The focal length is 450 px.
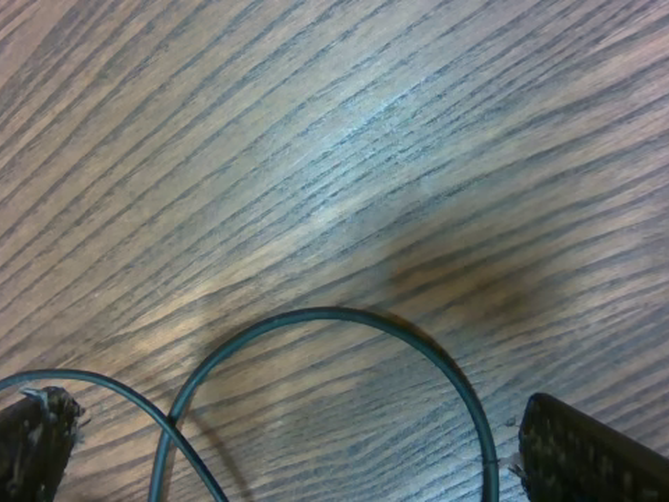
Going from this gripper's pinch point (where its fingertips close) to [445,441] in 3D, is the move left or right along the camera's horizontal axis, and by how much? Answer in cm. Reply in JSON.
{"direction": "right", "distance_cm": 4.2}

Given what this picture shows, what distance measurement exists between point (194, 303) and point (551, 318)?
0.115 metres

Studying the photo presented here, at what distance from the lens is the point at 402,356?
0.481ft

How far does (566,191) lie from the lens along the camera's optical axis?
0.136 meters

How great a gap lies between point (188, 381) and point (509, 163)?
0.421 ft

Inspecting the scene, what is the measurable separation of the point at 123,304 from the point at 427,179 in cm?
11.5

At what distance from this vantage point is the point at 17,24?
160 mm

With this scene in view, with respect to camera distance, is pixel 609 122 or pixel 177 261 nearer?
pixel 609 122

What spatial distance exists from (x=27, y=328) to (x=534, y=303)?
183mm

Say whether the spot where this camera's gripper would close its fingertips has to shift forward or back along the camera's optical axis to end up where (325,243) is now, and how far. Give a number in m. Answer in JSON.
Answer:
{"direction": "forward", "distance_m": 0.053}

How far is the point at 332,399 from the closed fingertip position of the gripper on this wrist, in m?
0.059

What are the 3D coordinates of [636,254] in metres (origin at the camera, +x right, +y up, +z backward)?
(0.086, -0.001, -0.134)

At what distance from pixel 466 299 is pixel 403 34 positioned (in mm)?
84

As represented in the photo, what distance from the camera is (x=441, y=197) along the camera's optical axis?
141 millimetres

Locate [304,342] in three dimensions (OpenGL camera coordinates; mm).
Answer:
(-10, -31, -151)

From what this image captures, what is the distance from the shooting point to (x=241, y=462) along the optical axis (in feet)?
0.518

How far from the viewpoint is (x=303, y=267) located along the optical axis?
0.490 feet

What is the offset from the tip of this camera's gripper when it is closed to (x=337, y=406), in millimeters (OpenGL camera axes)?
(8, -17, -56)

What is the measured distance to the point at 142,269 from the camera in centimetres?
15.9

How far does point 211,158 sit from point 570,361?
0.427 ft

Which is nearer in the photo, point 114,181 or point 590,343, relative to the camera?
point 590,343

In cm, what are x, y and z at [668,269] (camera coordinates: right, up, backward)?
(9.4, -0.5, -13.3)

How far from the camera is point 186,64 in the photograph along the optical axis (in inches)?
5.94

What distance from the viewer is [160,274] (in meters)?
0.158
